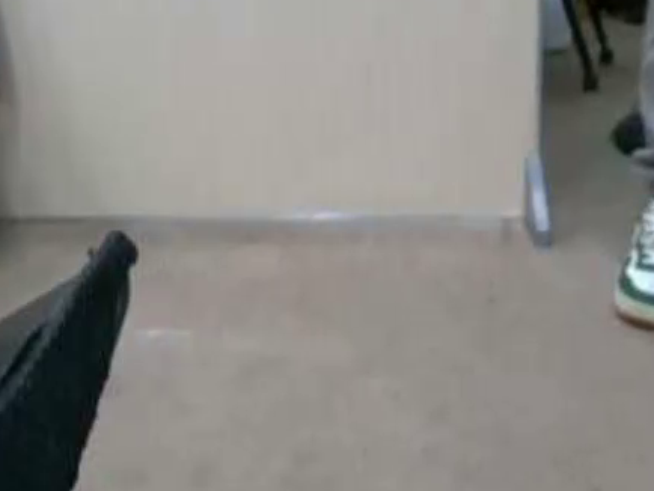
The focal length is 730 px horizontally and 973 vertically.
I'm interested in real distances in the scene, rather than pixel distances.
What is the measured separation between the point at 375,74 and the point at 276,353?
55.9 cm

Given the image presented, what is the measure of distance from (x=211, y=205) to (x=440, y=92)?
521 millimetres

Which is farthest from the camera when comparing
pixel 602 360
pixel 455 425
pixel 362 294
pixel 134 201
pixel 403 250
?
pixel 134 201

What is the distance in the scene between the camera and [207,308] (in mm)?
1288

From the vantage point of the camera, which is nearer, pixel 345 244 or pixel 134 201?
pixel 345 244

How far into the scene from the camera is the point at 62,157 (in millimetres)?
1637

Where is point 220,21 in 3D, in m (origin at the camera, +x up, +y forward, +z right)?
(0.337, 1.523, -0.208)

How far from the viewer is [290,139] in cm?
156.3

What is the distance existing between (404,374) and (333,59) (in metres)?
0.621

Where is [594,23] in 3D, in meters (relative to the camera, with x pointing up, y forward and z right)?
(0.680, 2.947, 1.094)

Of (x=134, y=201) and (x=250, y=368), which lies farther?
(x=134, y=201)

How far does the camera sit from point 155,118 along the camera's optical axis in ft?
5.212

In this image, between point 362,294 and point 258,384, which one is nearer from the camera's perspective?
point 258,384

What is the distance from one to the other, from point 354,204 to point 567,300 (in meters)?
0.515

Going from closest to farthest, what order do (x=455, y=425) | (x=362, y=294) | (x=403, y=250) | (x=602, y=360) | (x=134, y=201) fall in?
(x=455, y=425) → (x=602, y=360) → (x=362, y=294) → (x=403, y=250) → (x=134, y=201)

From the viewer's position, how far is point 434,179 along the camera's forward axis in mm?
1546

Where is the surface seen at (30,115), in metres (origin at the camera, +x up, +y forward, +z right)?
(0.205, 1.622, -0.618)

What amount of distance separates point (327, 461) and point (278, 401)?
0.469 feet

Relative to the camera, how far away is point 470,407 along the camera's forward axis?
984 millimetres

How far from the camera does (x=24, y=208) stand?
1682 millimetres

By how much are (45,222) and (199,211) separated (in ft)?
1.113

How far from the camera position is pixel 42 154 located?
64.62 inches

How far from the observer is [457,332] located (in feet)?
3.808
